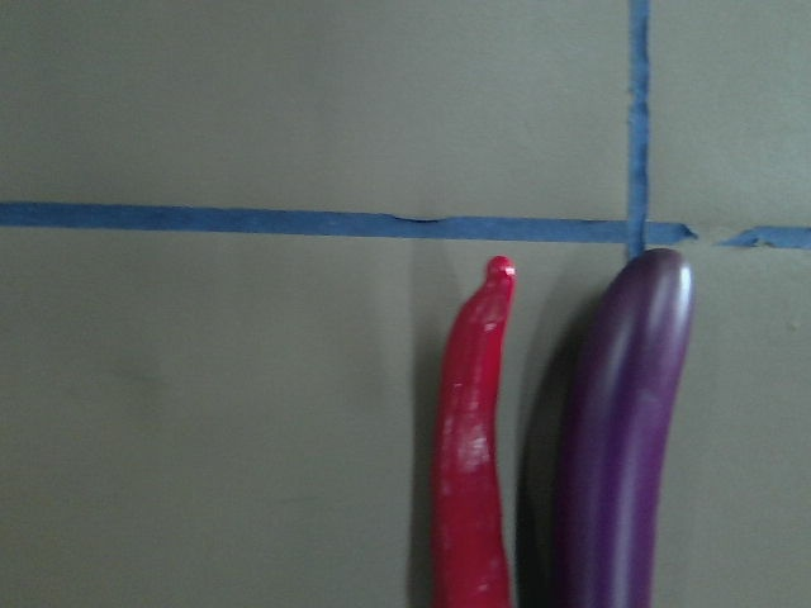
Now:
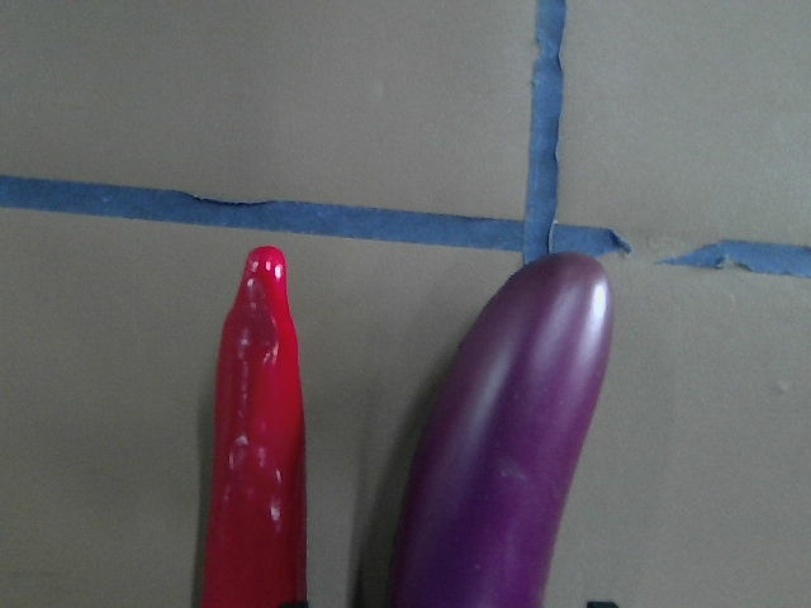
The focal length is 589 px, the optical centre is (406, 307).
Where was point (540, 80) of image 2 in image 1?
[633, 119]
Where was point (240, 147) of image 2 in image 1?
[426, 178]
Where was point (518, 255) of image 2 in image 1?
[623, 245]
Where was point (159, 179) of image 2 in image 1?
[370, 205]
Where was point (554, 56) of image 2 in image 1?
[642, 101]
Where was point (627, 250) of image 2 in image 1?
[695, 237]
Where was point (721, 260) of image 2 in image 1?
[756, 240]
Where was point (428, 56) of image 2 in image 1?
[555, 103]
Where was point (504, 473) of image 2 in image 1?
[643, 398]
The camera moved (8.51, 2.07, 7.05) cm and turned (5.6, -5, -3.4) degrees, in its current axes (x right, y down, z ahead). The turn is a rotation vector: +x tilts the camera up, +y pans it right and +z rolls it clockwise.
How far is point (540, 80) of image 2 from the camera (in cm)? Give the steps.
Match in image 1: (633, 119)
Lens distortion: small
With the camera's turn undone = (633, 119) rotated by (-5.6, 5, 3.4) degrees = (697, 190)
Shift in x = 697 - 540 = 157 px
Pixels from centre = 697 - 406 = 291 px
Depth = (focal length * move right - pixels from centre * move ahead) / shift = (589 * 8.51 - 291 * 7.05) / 157 = (5012.39 - 2051.55) / 157 = 2960.84 / 157 = 18.9 cm
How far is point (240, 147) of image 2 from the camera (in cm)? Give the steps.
Match in image 1: (426, 178)
Lens distortion: small
With the camera's turn undone = (426, 178) rotated by (-5.6, 5, 3.4) degrees = (483, 239)
Shift in x = 483 - 240 = 243 px
Pixels from centre = 483 - 406 = 77 px
Depth = (focal length * move right - pixels from centre * move ahead) / shift = (589 * 8.51 - 77 * 7.05) / 243 = (5012.39 - 542.85) / 243 = 4469.54 / 243 = 18.4 cm
